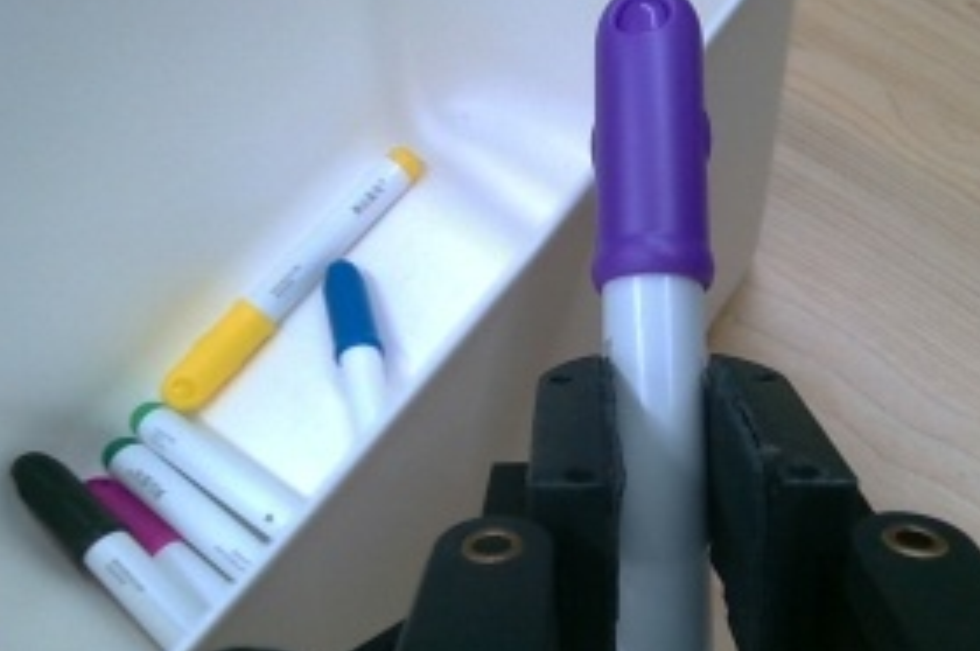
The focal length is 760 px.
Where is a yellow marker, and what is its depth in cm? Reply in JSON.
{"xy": [218, 355], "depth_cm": 28.3}
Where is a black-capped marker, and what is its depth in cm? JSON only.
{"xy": [166, 610], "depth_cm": 23.3}
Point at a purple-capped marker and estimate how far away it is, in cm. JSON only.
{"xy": [649, 138], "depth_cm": 11.0}
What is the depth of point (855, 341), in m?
0.268
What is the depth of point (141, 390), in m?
0.282
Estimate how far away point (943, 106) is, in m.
0.305
